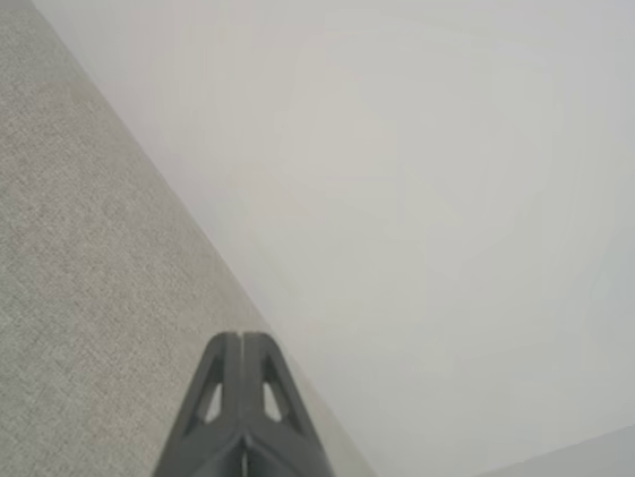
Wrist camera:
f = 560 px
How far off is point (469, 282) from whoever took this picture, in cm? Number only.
68
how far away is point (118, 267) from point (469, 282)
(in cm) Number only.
49
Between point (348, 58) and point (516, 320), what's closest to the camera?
point (348, 58)
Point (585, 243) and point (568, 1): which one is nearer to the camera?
point (568, 1)
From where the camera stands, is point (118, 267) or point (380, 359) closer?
point (118, 267)
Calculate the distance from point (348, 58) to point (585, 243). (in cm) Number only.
34
